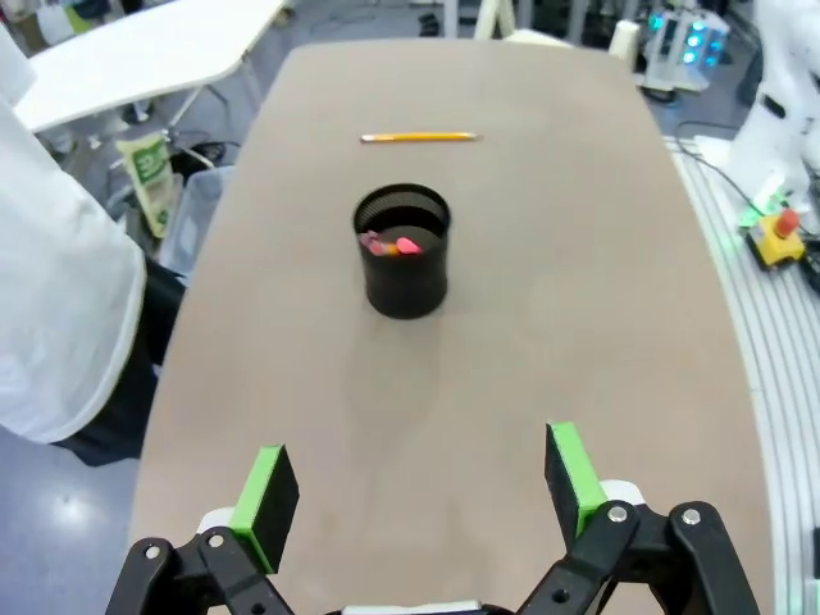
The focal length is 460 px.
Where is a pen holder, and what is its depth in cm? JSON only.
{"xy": [405, 285], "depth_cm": 39.2}
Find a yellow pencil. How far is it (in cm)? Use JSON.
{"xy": [402, 137], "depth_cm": 57.1}
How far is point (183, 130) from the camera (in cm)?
206.1
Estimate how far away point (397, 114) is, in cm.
60.6
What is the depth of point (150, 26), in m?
0.931
